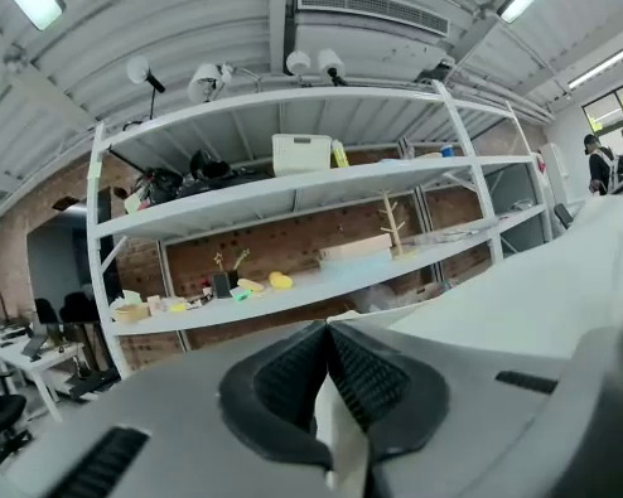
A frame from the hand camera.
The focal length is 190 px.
How far away from the viewer does the spot at column 180, row 241 sit (mm)? Roughly is fine. Answer in a sentence.
The depth is 1194 millimetres.
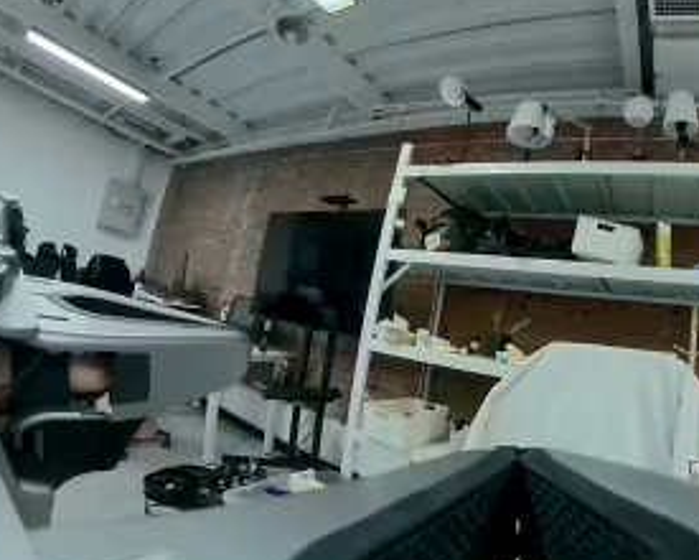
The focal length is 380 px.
How far away from the viewer does the spot at column 407, row 14 sit (mm)? Roughly is fine. Answer in a sentence.
The depth is 2025 millimetres.
